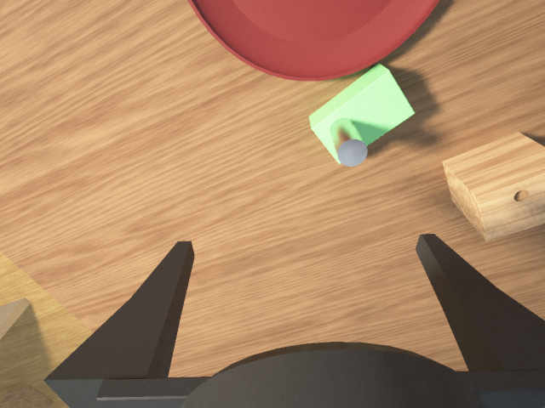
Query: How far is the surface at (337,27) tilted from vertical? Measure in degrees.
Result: 90°
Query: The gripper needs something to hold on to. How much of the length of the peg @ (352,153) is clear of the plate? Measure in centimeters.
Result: 4.2 centimetres
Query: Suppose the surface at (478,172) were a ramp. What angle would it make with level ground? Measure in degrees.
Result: 90°
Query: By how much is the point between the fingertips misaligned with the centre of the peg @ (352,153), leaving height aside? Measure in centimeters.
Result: 3.7 centimetres
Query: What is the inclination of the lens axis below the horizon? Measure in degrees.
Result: 58°
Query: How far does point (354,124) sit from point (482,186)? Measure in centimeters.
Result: 10.3 centimetres
